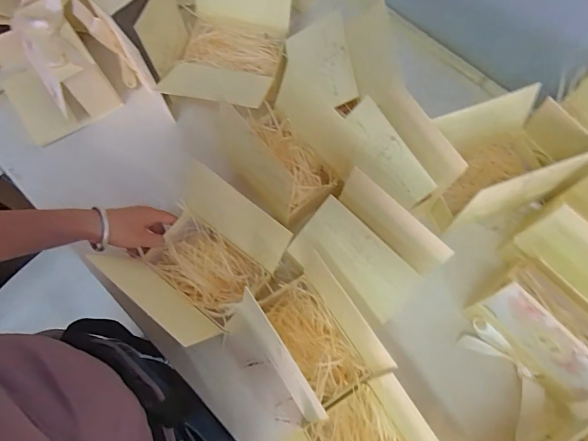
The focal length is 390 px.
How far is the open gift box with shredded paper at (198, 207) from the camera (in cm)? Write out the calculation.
Edge pixels: (242, 195), (141, 310)
True size ~ 20.9 cm
Size in pixels = sqrt((242 - 141)**2 + (310 - 195)**2) = 153 px
Distance = focal length * true size / size in pixels = 390 * 20.9 / 153 = 53.3 cm
